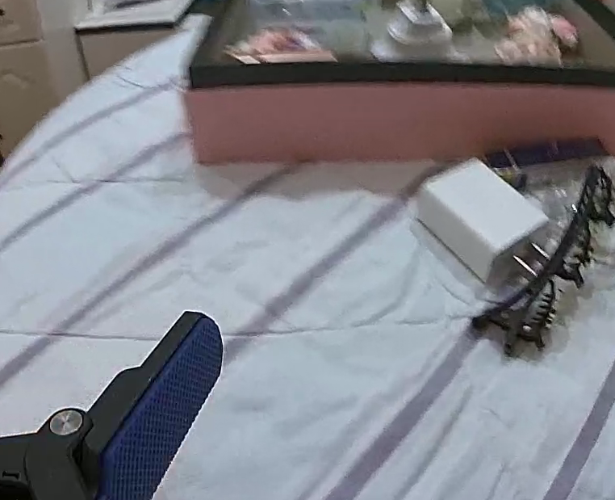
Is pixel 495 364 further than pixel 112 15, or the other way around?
pixel 112 15

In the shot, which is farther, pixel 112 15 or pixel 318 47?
pixel 112 15

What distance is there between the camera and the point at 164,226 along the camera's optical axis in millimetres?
234

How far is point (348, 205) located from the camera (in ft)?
0.79

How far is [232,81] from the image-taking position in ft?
0.76

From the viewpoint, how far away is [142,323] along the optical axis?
0.648 feet

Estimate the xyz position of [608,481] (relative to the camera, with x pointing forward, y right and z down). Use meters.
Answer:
(0.137, 0.097, 0.086)

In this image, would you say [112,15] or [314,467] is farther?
[112,15]

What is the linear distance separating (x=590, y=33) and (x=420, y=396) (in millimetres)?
309

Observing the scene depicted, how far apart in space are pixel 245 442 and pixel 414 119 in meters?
0.17

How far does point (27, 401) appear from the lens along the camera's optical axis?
17.2cm

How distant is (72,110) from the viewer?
307mm

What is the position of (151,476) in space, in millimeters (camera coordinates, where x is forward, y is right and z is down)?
(82, -31, 42)

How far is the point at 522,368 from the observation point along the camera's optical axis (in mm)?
174

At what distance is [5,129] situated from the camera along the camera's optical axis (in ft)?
3.89

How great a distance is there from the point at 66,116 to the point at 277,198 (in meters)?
0.17

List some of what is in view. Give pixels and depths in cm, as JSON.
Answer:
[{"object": "pink box", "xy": [427, 118], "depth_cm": 24.2}, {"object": "white charger", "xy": [483, 219], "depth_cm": 20.4}, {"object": "striped bedsheet", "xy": [290, 392], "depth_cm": 17.6}, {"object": "black hair clip", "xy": [548, 287], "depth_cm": 18.7}]

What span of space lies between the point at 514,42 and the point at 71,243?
285mm
